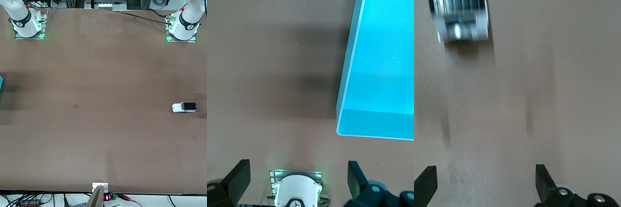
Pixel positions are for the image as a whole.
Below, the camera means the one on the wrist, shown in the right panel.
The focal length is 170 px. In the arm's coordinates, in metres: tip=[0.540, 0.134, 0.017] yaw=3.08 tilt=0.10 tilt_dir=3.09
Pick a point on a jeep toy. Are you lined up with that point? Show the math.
Jeep toy: at (462, 21)
Spot straight below the gripper: (486, 158)
Error right in the picture ≈ -0.018 m
Error up in the picture ≈ 0.137 m
Picture right, in the arm's axes = (cos(yaw), sin(yaw)) = (cos(3.08), sin(3.08)) = (-0.998, 0.062)
Picture up, in the arm's axes = (-sin(yaw), cos(yaw)) = (-0.062, -0.998)
Move = error right · picture right + error up · picture up = -0.018 · (-0.998, 0.062) + 0.137 · (-0.062, -0.998) = (0.009, -0.138) m
New position = tip + move = (0.540, 0.134) + (0.009, -0.138) = (0.549, -0.004) m
Distance to move = √(0.009² + (-0.138)²) = 0.138 m
Lined up (within 0.02 m)? 0.138 ≥ 0.02, so no
